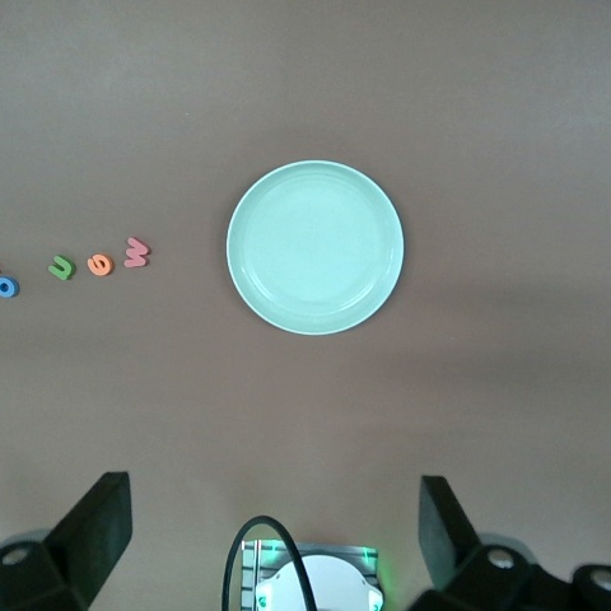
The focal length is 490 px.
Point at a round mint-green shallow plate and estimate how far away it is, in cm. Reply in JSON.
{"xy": [316, 232], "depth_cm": 56.9}
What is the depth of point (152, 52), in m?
0.518
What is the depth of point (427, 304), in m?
0.596
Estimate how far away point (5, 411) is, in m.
0.652
